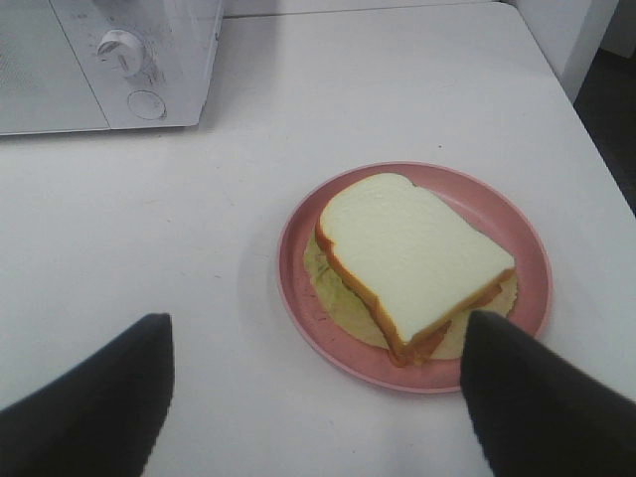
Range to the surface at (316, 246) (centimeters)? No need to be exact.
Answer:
40cm
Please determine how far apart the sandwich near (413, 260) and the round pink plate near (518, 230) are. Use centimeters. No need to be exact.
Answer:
11cm
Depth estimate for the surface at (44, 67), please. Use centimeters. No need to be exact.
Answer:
46cm
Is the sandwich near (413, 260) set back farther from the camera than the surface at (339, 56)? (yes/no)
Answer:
no
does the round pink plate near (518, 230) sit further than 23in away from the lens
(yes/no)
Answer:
no
